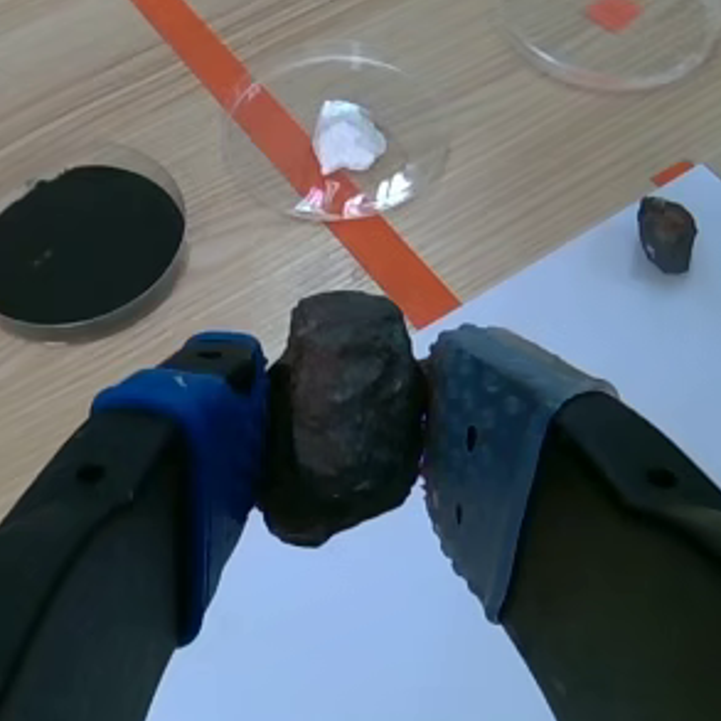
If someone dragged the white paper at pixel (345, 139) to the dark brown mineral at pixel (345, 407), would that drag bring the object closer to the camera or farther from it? closer
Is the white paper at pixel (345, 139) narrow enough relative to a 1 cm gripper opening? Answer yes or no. no
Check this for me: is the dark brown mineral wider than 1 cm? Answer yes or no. yes
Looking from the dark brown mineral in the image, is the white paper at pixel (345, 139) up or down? up
